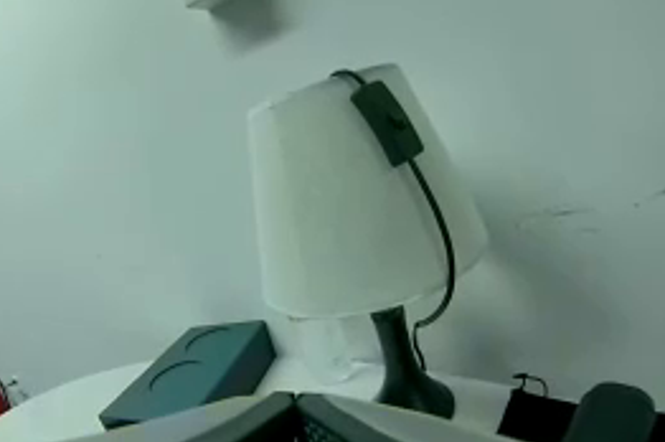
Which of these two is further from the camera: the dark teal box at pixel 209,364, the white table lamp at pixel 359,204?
I'd go with the dark teal box.
